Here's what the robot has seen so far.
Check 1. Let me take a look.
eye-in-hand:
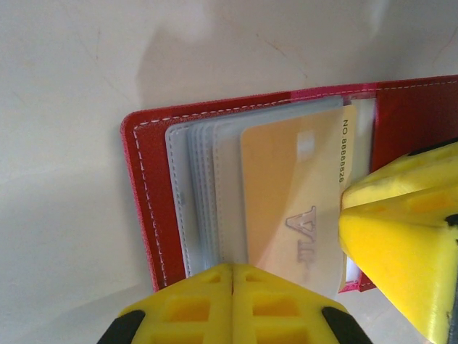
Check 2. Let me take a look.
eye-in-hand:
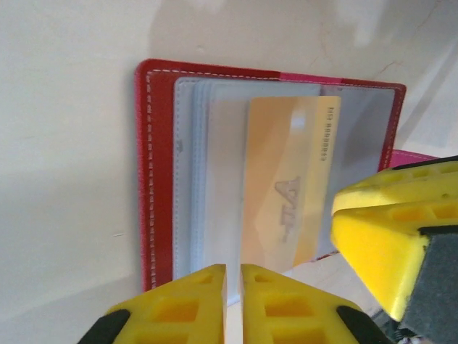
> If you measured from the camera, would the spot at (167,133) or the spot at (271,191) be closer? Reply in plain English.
Of the spot at (271,191) and the spot at (167,133), the one nearer the lens is the spot at (167,133).
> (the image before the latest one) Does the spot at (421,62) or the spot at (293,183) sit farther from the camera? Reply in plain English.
Looking at the spot at (421,62) and the spot at (293,183), the one further back is the spot at (421,62).
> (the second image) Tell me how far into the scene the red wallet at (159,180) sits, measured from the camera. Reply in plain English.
The camera sees the red wallet at (159,180) at a depth of 96 mm.
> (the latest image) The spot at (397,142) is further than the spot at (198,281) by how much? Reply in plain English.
Relative to the spot at (198,281), the spot at (397,142) is further back by 121 mm.
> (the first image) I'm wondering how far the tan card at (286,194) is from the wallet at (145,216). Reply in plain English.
The straight-line distance between the wallet at (145,216) and the tan card at (286,194) is 48 mm.
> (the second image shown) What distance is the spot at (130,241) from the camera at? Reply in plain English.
The camera is separated from the spot at (130,241) by 102 mm.
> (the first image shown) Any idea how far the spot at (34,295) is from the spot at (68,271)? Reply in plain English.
The spot at (68,271) lies at a distance from the spot at (34,295) of about 10 mm.
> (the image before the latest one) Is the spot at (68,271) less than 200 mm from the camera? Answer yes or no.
Yes.
